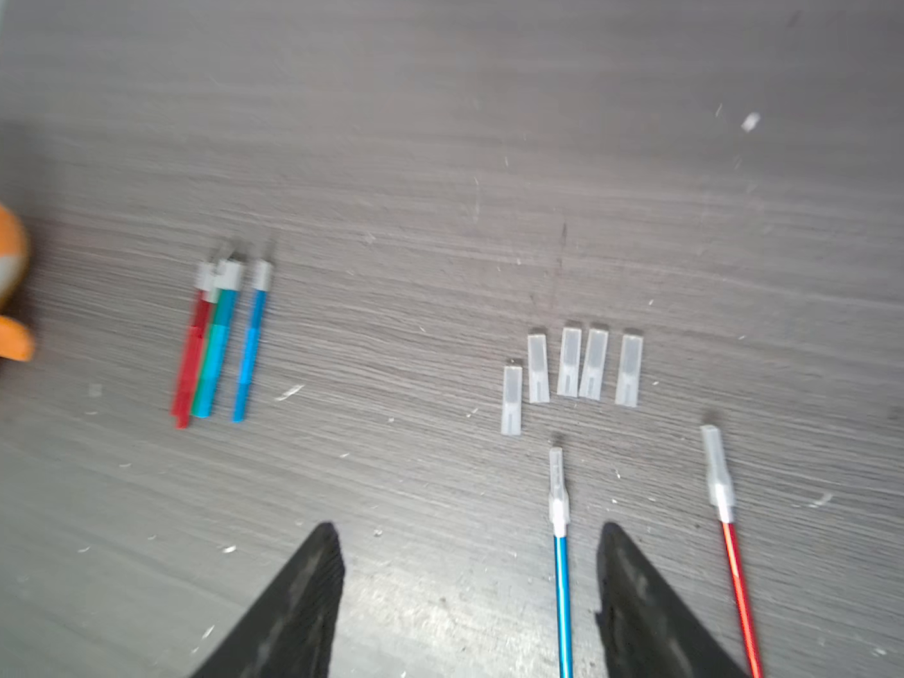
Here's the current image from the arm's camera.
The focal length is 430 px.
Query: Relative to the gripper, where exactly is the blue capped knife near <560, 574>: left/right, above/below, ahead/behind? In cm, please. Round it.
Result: 5 cm right, 18 cm down and 11 cm forward.
